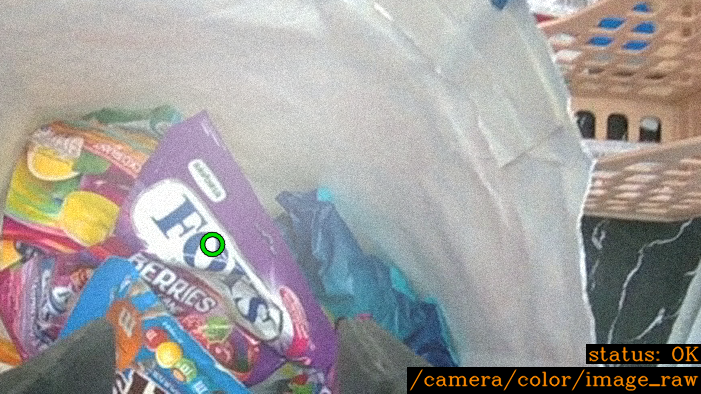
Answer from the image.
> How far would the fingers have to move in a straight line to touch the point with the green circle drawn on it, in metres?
0.136 m, roughly.
